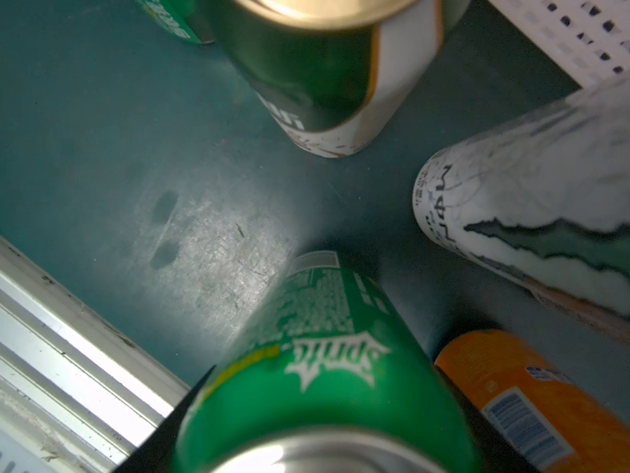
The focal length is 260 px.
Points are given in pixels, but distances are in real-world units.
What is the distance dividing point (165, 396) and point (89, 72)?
0.645 ft

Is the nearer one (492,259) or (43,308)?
(492,259)

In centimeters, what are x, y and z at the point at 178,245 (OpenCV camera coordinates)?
(-8.7, 0.5, 17.1)

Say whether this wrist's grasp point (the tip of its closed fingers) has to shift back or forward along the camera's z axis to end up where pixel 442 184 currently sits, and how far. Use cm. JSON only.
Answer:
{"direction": "forward", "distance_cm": 1.7}

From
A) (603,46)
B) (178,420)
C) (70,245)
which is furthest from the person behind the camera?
(70,245)

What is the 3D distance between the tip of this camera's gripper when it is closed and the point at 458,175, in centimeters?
8.9

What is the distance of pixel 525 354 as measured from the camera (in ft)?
0.430

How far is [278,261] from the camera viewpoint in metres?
0.169

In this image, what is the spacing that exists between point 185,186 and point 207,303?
0.071 m

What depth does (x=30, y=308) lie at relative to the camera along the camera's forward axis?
0.582 feet

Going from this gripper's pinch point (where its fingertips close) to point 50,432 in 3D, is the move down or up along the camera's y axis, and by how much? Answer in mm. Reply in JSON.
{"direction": "down", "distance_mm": 75}

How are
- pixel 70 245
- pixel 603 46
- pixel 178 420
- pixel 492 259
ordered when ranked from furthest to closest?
pixel 70 245
pixel 603 46
pixel 492 259
pixel 178 420

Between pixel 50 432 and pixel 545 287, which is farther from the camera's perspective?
pixel 50 432

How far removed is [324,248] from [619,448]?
0.134 m

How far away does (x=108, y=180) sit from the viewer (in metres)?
0.168

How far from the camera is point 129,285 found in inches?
6.90

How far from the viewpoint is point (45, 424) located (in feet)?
0.601

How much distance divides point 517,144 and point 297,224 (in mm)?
116

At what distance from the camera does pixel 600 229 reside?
4.8cm

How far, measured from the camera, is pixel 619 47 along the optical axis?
0.130 meters

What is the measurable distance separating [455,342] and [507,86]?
5.63 inches

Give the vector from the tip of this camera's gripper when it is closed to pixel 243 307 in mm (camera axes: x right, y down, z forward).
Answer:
(-48, -6, 78)

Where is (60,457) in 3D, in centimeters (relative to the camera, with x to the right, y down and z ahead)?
(-17.3, 13.9, 18.5)

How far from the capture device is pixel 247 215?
0.167 meters

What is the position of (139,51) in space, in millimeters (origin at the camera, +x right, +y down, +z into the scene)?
(-105, -103, 158)

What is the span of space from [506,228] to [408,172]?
9.3cm

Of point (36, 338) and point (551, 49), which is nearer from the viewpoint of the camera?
point (551, 49)
